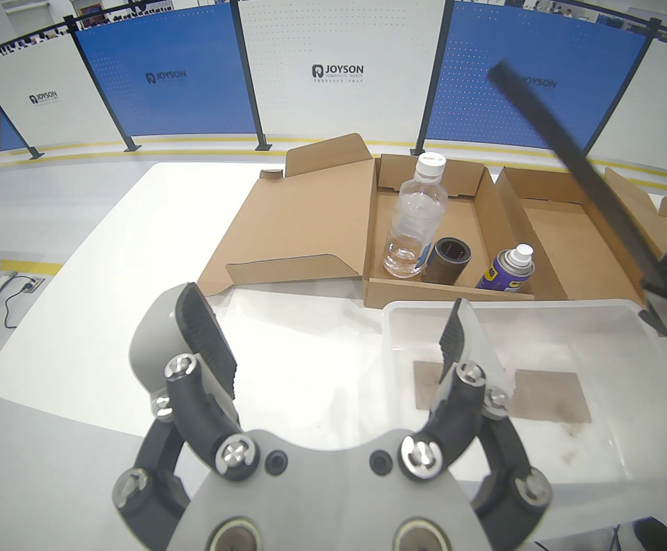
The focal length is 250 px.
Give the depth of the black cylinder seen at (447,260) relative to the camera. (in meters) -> About 0.329 meters from the camera.
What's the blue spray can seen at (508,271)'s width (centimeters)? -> Something like 4.5 centimeters.
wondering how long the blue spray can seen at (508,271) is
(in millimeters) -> 64 millimeters, roughly.
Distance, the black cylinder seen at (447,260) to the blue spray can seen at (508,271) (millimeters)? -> 70 millimeters or so.
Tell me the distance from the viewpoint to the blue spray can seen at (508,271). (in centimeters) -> It's 28.8 centimeters away.
